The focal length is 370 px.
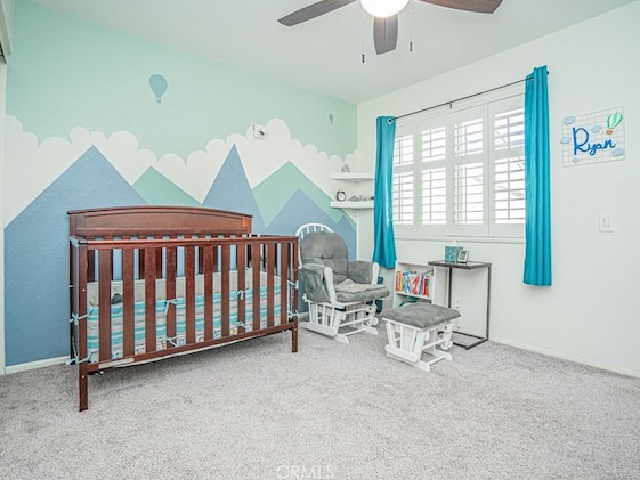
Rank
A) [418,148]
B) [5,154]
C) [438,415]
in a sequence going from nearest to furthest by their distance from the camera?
1. [438,415]
2. [5,154]
3. [418,148]

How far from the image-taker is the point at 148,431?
1686 millimetres

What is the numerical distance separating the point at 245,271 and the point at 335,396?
103 cm

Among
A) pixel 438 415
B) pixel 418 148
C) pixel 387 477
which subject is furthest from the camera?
pixel 418 148

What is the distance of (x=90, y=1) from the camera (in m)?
2.35

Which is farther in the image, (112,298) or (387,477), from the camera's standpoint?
(112,298)

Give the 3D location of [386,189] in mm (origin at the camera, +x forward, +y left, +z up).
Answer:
(3831, -693, 525)

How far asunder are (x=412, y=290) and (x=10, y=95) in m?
3.41

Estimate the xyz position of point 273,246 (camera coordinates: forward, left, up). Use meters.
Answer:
(2.65, 0.34, -0.05)

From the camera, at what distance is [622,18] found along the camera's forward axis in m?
2.39

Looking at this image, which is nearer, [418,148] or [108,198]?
[108,198]

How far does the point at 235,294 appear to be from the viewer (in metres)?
2.47

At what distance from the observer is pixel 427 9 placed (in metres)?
2.39

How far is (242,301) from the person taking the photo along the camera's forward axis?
2.47m

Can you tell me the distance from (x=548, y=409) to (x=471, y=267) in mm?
1205

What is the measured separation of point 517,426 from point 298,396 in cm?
110

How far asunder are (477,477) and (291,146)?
3.10 m

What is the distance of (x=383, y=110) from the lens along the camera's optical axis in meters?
4.01

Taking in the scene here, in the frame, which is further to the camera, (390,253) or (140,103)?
(390,253)

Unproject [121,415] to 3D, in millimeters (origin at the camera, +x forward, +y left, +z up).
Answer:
(1827, 989, -875)

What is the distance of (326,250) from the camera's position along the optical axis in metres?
3.57

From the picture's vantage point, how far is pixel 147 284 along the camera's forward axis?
2.09 meters

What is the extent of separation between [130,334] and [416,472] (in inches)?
63.0
